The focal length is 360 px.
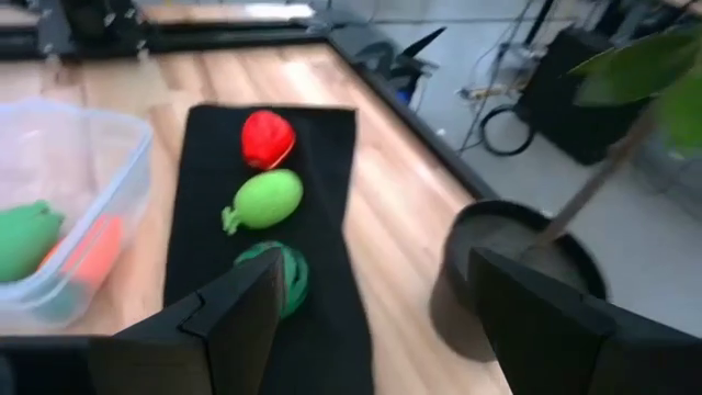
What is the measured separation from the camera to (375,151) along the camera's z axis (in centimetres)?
47.4

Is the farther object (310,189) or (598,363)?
(310,189)

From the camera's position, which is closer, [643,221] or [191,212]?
[191,212]

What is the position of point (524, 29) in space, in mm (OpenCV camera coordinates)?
(1553, -1513, 3125)

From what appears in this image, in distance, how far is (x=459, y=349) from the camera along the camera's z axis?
29.6cm

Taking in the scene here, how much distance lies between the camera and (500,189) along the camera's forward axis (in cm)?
175.4

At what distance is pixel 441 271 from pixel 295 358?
0.13 meters

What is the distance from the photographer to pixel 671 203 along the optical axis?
2.00 m

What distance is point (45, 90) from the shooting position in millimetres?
436

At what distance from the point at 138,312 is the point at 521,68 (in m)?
3.16

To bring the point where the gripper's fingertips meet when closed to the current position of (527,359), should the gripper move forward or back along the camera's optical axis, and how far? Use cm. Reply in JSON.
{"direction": "back", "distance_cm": 3.0}

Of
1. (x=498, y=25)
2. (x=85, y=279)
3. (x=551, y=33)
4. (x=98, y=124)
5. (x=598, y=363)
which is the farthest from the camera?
(x=498, y=25)

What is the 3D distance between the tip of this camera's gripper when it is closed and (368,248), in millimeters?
255

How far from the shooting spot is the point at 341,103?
0.54 meters

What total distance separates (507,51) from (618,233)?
1.86 metres

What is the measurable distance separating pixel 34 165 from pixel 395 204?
35.8 centimetres

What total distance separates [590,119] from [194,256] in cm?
223.8

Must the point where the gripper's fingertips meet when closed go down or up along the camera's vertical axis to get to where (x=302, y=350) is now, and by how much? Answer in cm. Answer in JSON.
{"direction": "down", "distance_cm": 9.7}

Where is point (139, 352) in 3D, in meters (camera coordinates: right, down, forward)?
(-0.025, 0.018, 0.043)

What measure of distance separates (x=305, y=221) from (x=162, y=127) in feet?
0.73

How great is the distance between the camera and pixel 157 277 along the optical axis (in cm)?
30.0

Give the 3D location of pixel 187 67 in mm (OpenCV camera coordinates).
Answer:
(-241, -198, 529)

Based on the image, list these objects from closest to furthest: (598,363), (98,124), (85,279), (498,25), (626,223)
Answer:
(598,363) → (85,279) → (98,124) → (626,223) → (498,25)

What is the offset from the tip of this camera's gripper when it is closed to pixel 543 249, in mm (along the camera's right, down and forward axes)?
(125, 16, 138)

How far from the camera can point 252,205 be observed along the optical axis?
330 millimetres

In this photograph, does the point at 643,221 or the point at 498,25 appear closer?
the point at 643,221

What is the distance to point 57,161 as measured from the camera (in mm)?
343
